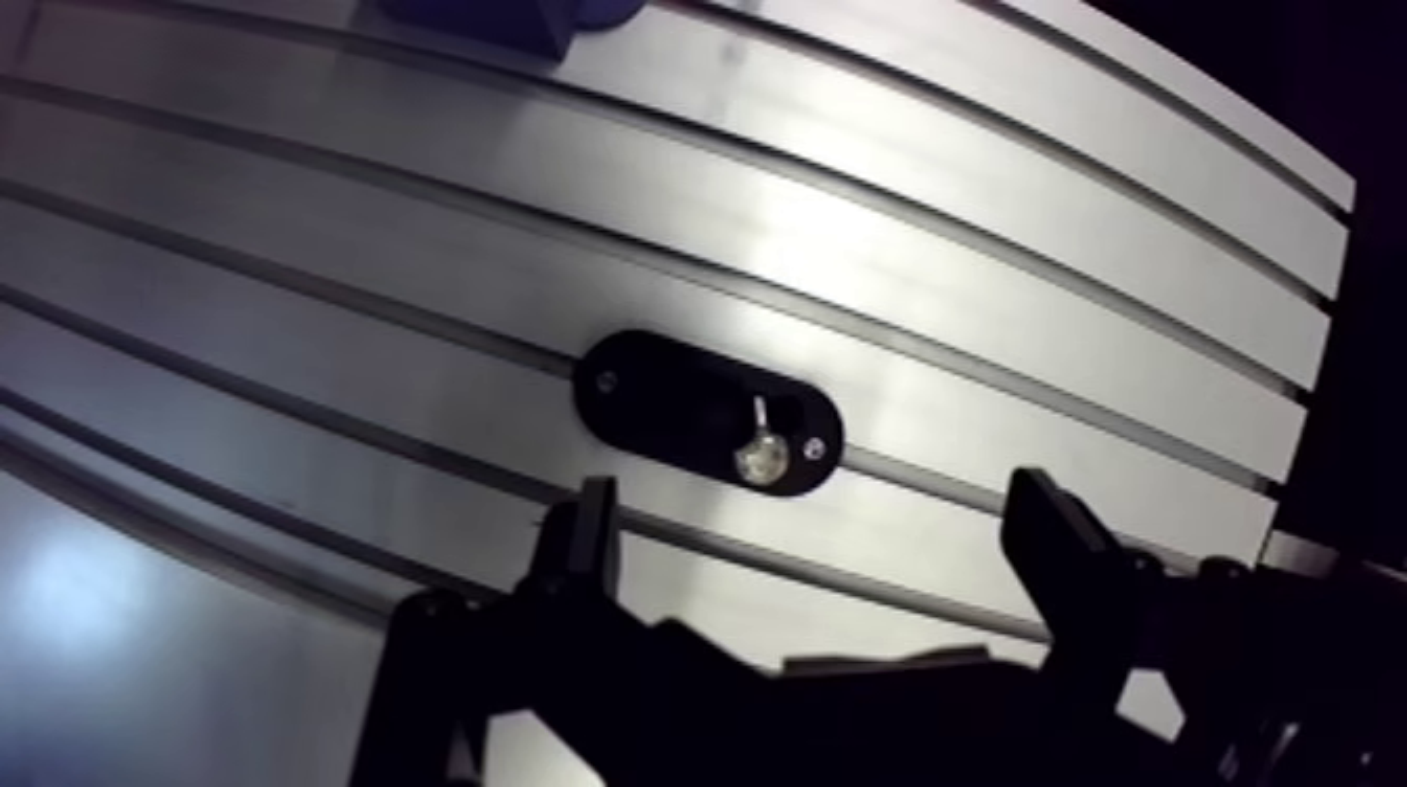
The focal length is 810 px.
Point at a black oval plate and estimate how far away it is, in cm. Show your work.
Pixel: (666, 398)
Edges: (573, 370), (841, 458)
Apparent span = √((841 − 573)² + (458 − 370)²) = 282 px
Physical span ≈ 10.6 cm
Depth = focal length × physical span ÷ apparent span = 810 × 10.6 ÷ 282 = 30.4 cm
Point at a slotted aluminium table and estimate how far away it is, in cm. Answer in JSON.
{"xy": [1008, 273], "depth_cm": 30.3}
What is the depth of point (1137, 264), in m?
0.30
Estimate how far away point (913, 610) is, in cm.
32.4
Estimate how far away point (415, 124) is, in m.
0.29
